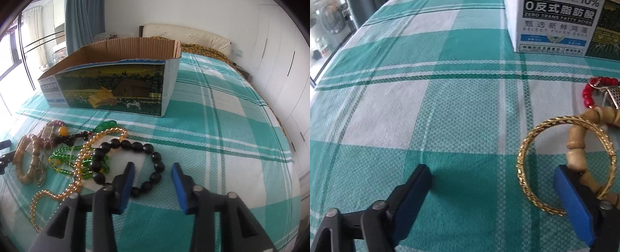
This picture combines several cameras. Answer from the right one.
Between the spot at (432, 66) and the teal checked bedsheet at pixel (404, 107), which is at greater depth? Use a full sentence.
Ranking the spot at (432, 66) and the teal checked bedsheet at pixel (404, 107) by depth, the farther comes out as the spot at (432, 66).
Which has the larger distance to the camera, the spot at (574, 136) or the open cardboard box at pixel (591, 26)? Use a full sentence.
Measured from the camera, the farther of the spot at (574, 136) and the open cardboard box at pixel (591, 26) is the open cardboard box at pixel (591, 26).
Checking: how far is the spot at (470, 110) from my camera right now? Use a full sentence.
The z-distance from the camera to the spot at (470, 110) is 15.0 cm.
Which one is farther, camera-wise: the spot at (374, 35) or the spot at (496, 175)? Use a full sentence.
Comparing the spot at (374, 35) with the spot at (496, 175), the object at greater depth is the spot at (374, 35).
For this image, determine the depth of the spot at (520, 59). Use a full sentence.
The camera sees the spot at (520, 59) at a depth of 17.9 cm.
